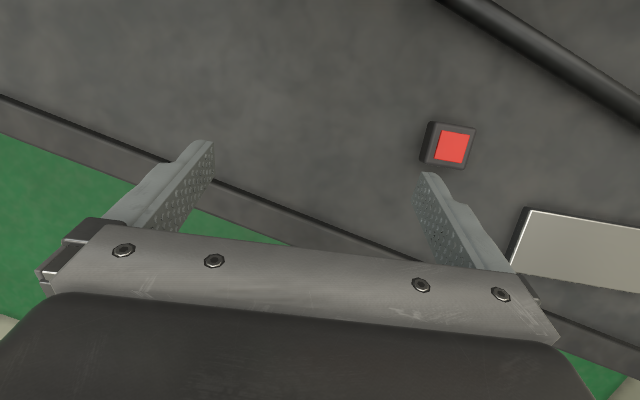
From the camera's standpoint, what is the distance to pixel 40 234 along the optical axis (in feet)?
4.399

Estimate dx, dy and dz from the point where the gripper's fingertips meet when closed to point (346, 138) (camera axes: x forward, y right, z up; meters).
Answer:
(0.168, 0.031, 0.054)

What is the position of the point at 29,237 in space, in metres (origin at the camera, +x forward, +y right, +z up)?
(1.347, -1.321, -0.171)

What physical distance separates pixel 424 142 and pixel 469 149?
0.045m

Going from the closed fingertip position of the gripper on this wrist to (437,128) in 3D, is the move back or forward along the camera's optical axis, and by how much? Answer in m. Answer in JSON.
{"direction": "forward", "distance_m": 0.136}

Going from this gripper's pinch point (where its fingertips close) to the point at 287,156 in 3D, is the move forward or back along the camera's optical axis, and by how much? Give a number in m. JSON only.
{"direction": "forward", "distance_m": 0.176}

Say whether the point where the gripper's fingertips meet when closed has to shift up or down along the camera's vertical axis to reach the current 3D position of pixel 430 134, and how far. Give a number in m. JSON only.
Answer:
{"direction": "up", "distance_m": 0.052}

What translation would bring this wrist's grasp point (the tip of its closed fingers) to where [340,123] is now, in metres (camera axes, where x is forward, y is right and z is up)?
(0.163, 0.024, 0.069)

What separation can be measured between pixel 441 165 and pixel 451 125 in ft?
0.135

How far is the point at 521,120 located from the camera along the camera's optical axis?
0.319 metres

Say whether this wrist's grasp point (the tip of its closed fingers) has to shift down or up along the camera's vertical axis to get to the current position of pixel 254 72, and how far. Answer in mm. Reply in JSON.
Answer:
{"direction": "up", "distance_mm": 121}

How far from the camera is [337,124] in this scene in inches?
12.88

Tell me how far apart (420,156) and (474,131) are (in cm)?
5.7

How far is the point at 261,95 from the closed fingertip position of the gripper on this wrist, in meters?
0.196

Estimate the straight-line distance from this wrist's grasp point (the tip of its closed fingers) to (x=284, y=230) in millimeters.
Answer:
196

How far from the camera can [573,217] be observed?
33.2cm

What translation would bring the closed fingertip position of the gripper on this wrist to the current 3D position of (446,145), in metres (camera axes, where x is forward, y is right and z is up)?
(0.138, 0.130, 0.040)

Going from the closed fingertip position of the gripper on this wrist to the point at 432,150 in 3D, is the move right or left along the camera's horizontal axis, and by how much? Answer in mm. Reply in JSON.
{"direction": "right", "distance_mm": 118}

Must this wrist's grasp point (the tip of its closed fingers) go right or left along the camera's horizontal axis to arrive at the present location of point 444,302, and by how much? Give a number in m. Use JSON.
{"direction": "right", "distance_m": 0.031}

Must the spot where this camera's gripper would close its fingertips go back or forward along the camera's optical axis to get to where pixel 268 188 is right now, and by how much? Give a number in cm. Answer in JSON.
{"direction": "forward", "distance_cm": 18.7}
